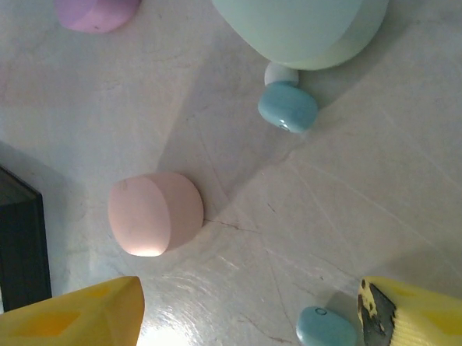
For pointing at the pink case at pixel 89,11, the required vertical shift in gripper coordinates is up.
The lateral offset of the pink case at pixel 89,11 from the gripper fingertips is 81 mm to the left.
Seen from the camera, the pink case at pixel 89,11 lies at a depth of 152 mm.
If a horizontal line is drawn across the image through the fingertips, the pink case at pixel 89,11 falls above it.
